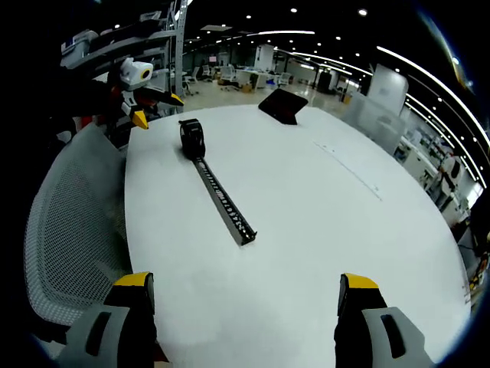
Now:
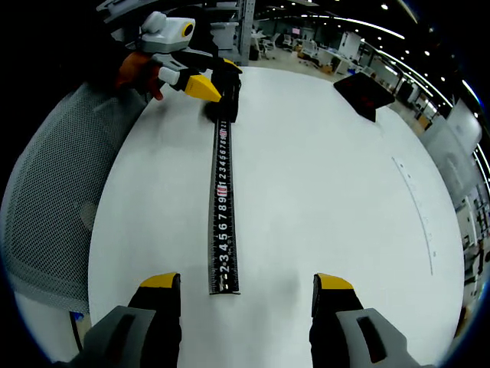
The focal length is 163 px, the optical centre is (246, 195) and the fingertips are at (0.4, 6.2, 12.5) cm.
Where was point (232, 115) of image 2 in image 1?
[202, 153]
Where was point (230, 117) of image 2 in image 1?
[201, 154]
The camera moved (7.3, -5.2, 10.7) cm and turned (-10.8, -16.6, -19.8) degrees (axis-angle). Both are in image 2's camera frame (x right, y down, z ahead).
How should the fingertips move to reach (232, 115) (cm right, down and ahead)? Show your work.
Same point in image 1: (202, 153)
Lens distortion: small
Without the rotation = (202, 153) rotated by (10.8, 16.6, 19.8) degrees = (271, 115)
Disparity in x = 271 - 232 = 39 px
Pixels from centre = 271 - 246 = 25 px
Depth = (focal length * move right - pixels from centre * move ahead) / disparity = (163 * 7.3 - 25 * 10.7) / 39 = (1189.9 - 267.5) / 39 = 922.4 / 39 = 23.7 cm
Right of the camera ≈ -2.3 cm
Down from the camera ≈ -12.9 cm
Offset = (right, down, depth) - fingertips = (-2.3, -12.9, 23.7) - (0.4, 6.2, 12.5) = (-2.7, -19.1, 11.2) cm
If I closed now, would that point be between the fingertips? no
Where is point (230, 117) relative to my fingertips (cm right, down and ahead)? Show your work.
Same point in image 1: (201, 154)
Lens distortion: small
Without the rotation = (201, 154) rotated by (10.8, 16.6, 19.8) degrees = (270, 116)
Disparity in x = 270 - 230 = 40 px
Pixels from centre = 270 - 246 = 24 px
Depth = (focal length * move right - pixels from centre * move ahead) / disparity = (163 * 7.3 - 24 * 10.7) / 40 = (1189.9 - 256.8) / 40 = 933.1 / 40 = 23.3 cm
Right of the camera ≈ -2.6 cm
Down from the camera ≈ -12.2 cm
Offset = (right, down, depth) - fingertips = (-2.6, -12.2, 23.3) - (0.4, 6.2, 12.5) = (-3.0, -18.4, 10.8) cm
If I closed now, would that point be between the fingertips? no
